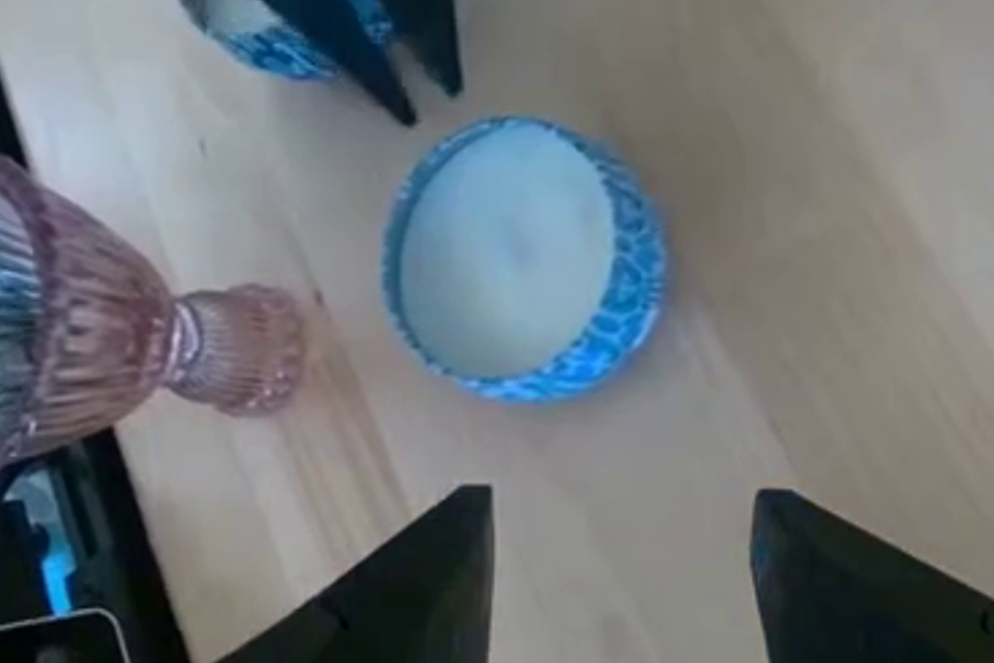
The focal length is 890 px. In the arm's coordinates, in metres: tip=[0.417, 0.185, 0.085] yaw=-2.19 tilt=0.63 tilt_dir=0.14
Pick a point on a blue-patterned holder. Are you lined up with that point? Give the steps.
Blue-patterned holder: pixel (623, 321)
Going straight down, the gripper lands at: (791, 493)
Offset right in the image ≈ -0.029 m
Offset up in the image ≈ 0.036 m
Image right, in the arm's axes = (cos(yaw), sin(yaw)) = (cos(-2.19), sin(-2.19)) = (-0.580, -0.814)
Image up, in the arm's axes = (-sin(yaw), cos(yaw)) = (0.814, -0.580)
Move = offset right * image right + offset up * image up = -0.029 * (-0.580, -0.814) + 0.036 * (0.814, -0.580) = (0.046, 0.003) m
New position = tip + move = (0.417, 0.185) + (0.046, 0.003) = (0.463, 0.188) m
Distance to move = sqrt(0.046^2 + 0.003^2) = 0.046 m
Lined up (within 0.02 m)? 0.046 >= 0.02, so no
